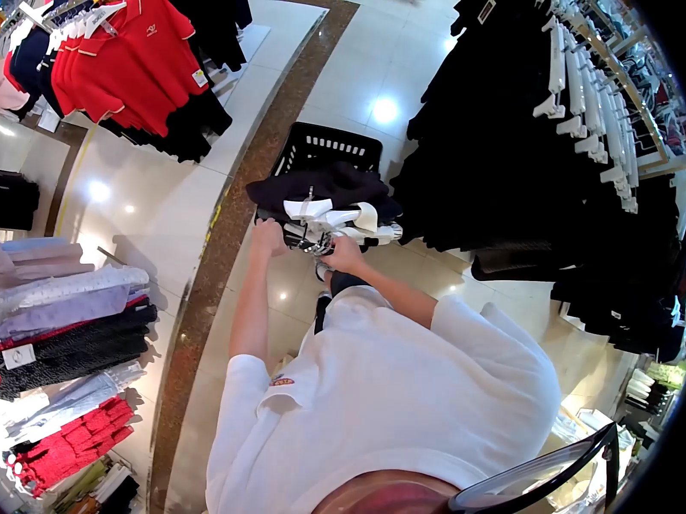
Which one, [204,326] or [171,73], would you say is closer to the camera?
[171,73]

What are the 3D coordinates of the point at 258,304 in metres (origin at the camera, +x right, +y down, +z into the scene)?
(-0.145, 0.085, 0.440)

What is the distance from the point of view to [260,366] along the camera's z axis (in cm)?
35.1

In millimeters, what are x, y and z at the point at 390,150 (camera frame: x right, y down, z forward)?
(284, -601, 1410)

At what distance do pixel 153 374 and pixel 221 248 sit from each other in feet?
3.396

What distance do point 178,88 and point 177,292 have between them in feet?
3.715

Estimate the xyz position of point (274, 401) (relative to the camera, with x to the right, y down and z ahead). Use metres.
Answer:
(-0.086, 0.201, 0.314)

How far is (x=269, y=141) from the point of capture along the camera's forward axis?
135.3cm

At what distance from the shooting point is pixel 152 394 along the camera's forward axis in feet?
4.299

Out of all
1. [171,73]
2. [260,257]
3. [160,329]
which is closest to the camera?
[260,257]

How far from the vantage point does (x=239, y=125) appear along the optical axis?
133.1cm

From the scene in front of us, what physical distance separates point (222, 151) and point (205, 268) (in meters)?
0.699

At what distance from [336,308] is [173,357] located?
1.391m

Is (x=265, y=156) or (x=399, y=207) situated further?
(x=265, y=156)

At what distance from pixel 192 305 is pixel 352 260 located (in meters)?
1.202

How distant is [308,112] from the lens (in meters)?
1.375

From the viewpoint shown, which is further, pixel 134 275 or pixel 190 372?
pixel 190 372

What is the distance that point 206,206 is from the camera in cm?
132.5

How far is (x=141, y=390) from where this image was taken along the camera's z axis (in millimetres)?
1289

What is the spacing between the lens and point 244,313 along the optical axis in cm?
41.8

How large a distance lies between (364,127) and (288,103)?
19.25 inches

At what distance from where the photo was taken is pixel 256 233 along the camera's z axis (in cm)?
55.3

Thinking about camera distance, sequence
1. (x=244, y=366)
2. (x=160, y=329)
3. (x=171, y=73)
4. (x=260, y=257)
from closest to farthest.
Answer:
(x=244, y=366), (x=260, y=257), (x=171, y=73), (x=160, y=329)
